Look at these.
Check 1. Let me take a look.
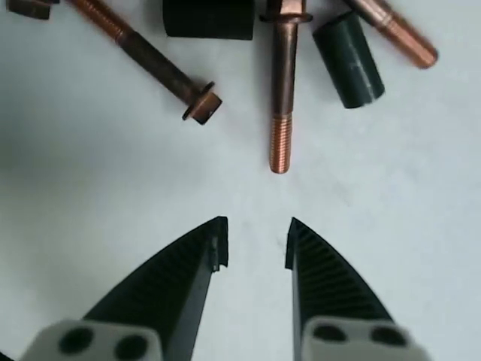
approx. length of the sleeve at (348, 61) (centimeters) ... 3.6
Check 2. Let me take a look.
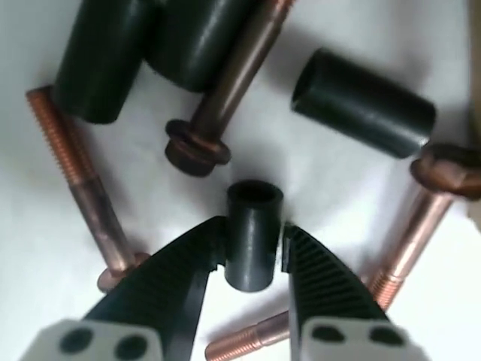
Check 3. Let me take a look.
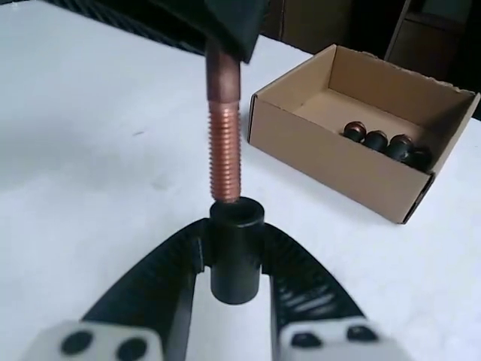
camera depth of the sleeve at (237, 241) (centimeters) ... 12.3
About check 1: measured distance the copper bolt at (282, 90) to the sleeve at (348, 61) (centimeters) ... 2.8
